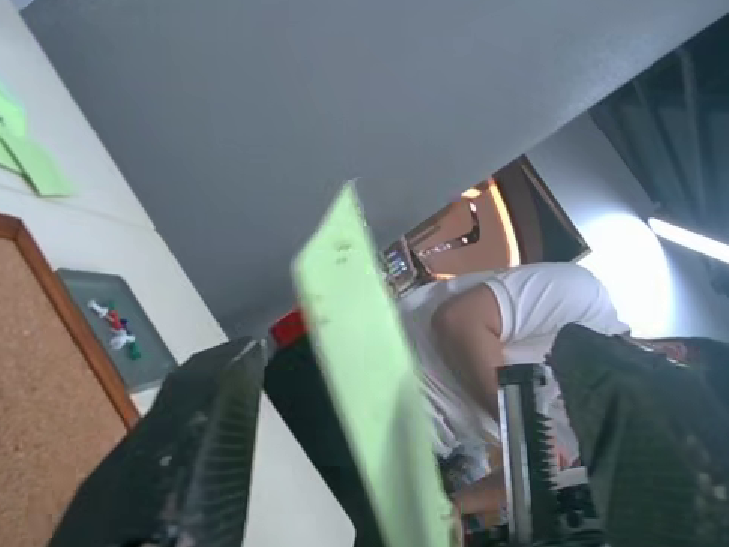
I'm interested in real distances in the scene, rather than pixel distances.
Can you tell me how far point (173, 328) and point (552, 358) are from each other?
1.537 ft

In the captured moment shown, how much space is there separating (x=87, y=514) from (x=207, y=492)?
0.013 meters

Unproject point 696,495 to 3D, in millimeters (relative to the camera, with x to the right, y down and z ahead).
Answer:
(36, 24, 63)

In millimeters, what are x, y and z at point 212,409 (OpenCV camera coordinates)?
(-19, 17, 73)

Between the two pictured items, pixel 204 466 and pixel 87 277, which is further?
pixel 87 277

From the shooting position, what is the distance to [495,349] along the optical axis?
919 millimetres

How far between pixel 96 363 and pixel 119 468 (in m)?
0.298

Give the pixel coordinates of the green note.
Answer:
[365, 390]

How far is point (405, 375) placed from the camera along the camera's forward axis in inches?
4.75

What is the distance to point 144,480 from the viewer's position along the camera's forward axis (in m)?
0.063

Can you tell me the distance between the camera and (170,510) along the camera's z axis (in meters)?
0.059

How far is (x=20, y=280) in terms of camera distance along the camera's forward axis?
0.320m

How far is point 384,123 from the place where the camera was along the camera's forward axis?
85.5 cm

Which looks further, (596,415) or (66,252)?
(66,252)

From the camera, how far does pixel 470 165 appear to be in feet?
2.927

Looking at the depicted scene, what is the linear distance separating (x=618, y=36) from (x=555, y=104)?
0.124 metres

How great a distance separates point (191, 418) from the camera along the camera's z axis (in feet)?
0.234
